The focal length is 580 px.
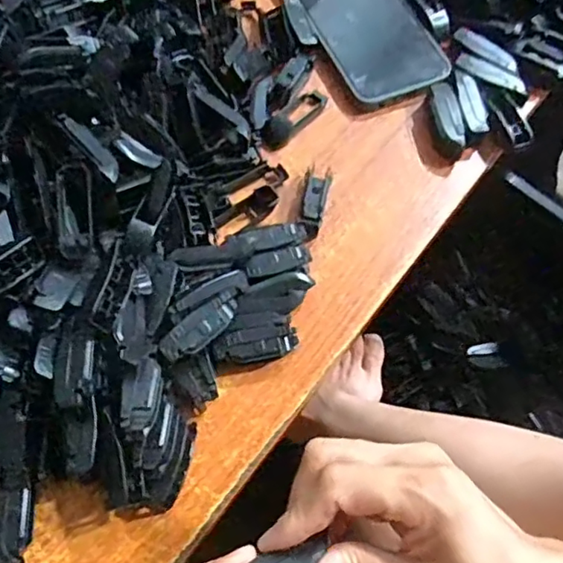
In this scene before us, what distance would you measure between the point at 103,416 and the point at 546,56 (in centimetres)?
38.7

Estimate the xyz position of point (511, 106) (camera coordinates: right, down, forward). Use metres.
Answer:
(0.155, -0.118, 0.413)

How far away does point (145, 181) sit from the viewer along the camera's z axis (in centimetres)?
33.5

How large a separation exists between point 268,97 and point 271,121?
0.058 ft

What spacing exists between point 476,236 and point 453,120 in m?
0.401

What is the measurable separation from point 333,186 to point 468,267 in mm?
448

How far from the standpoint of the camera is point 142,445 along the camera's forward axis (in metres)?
0.280

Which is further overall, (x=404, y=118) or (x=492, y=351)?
(x=492, y=351)

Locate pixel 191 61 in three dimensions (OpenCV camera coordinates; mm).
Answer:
(-60, -144, 391)

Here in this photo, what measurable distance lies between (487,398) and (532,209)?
24.9cm

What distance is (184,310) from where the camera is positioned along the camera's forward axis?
316 mm

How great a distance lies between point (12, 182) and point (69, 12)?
0.159 metres

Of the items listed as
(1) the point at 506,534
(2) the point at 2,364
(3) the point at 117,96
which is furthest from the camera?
(3) the point at 117,96

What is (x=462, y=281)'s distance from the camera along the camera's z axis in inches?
31.13

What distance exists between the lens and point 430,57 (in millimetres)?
436

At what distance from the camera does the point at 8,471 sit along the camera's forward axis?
28.1 centimetres

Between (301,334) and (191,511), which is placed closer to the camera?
(191,511)

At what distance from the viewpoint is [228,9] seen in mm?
446

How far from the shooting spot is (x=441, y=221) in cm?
38.7

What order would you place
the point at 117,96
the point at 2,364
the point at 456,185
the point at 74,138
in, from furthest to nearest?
1. the point at 456,185
2. the point at 117,96
3. the point at 74,138
4. the point at 2,364

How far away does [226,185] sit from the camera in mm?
390

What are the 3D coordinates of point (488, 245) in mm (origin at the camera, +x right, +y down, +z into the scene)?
(269, -46, 778)

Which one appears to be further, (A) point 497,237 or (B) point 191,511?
(A) point 497,237
